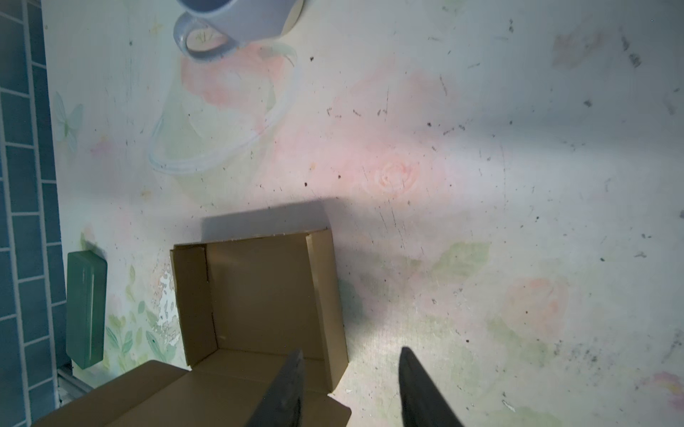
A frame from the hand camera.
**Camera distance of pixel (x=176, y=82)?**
Roughly 329 millimetres from the viewpoint.

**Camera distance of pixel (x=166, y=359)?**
Roughly 386 millimetres from the viewpoint.

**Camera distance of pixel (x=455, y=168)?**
Roughly 209 millimetres from the viewpoint.

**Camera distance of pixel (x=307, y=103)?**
Roughly 257 millimetres from the viewpoint.

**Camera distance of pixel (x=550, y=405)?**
Roughly 196 millimetres from the viewpoint.

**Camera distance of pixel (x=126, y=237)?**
Roughly 402 millimetres from the viewpoint.

